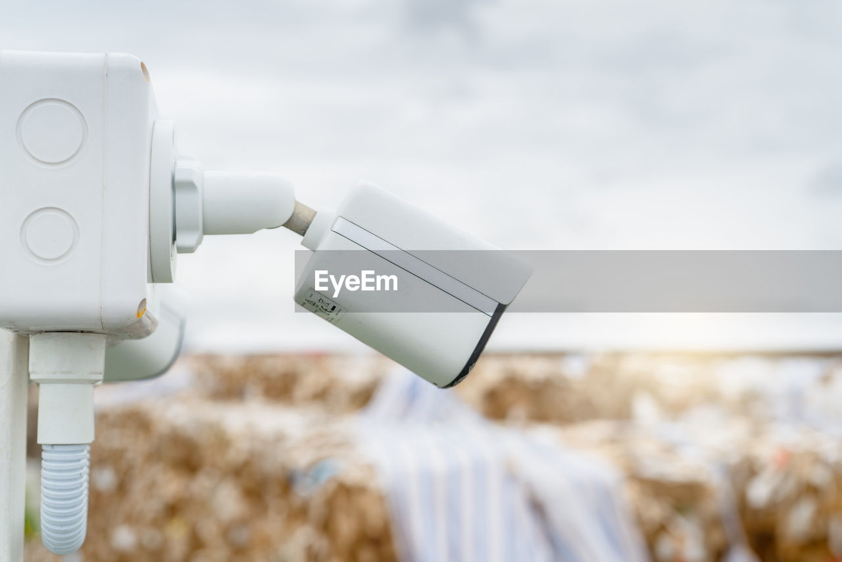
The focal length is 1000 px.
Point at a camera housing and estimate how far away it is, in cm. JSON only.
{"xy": [421, 290], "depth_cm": 69.3}
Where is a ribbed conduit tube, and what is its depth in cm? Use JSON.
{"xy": [64, 496], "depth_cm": 68.0}
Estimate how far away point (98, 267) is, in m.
0.63
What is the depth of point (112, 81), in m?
0.63
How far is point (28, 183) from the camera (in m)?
0.62
